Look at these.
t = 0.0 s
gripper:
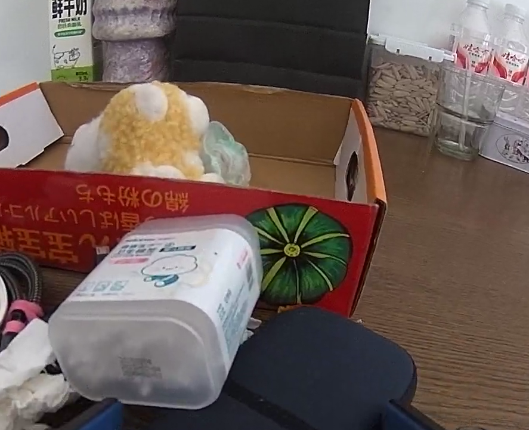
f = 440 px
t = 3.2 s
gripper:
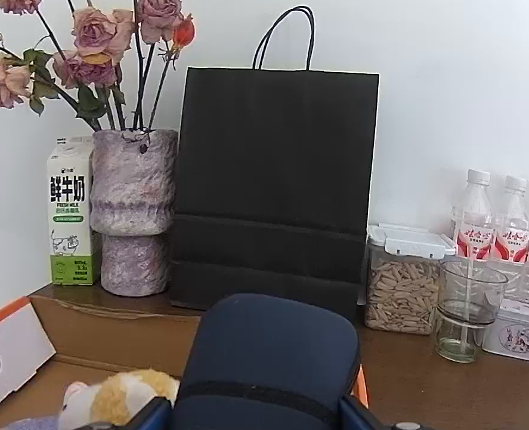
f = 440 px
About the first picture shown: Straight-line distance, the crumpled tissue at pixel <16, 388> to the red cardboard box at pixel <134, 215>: 0.11 meters.
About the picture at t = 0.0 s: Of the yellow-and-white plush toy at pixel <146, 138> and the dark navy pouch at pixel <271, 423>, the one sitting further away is the yellow-and-white plush toy.
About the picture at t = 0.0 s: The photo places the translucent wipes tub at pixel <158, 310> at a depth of 0.14 meters.
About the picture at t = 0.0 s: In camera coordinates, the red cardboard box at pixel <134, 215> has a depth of 0.22 meters.
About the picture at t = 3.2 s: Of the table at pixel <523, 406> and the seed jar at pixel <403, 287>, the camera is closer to the table.
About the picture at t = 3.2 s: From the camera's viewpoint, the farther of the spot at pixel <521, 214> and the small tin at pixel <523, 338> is the spot at pixel <521, 214>.
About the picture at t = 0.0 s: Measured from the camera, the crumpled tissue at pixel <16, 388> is 0.13 meters away.
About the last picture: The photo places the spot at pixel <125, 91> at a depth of 0.60 meters.
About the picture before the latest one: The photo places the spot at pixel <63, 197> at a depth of 0.22 meters.
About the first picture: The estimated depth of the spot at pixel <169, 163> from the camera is 0.24 meters.
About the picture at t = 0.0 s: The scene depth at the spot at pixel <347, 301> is 0.23 meters.
